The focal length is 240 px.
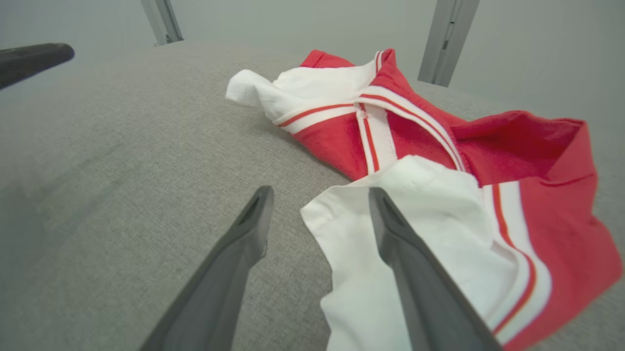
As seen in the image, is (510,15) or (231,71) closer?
(231,71)

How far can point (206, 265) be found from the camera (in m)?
0.07

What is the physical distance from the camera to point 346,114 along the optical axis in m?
0.19

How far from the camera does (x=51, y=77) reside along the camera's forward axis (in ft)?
2.19

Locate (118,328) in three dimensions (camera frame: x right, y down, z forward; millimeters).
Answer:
(-107, 86, 128)

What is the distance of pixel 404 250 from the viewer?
0.244 ft

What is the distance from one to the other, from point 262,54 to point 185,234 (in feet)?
1.08

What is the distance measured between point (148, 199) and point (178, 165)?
3.7 cm

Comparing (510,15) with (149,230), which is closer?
(149,230)

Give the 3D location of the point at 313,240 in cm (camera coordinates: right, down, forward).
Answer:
(0.1, 4.2, 15.2)

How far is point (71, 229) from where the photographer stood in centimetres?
17.4

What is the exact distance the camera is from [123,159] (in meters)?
0.22

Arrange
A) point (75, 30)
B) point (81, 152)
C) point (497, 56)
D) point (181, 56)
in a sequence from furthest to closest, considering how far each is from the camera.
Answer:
1. point (75, 30)
2. point (497, 56)
3. point (181, 56)
4. point (81, 152)

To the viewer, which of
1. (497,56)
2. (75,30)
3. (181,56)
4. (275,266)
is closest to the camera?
(275,266)

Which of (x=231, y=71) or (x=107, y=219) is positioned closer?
(x=107, y=219)

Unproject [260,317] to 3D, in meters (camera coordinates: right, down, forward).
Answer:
(-0.027, 0.075, 0.126)

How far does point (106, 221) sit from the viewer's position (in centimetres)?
17.5

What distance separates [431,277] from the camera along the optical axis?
0.07m

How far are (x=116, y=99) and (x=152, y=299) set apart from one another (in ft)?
0.93

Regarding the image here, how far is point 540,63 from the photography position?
1.449 ft

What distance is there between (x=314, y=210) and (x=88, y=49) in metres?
1.00

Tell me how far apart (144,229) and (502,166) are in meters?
0.25

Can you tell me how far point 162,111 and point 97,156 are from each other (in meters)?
0.08
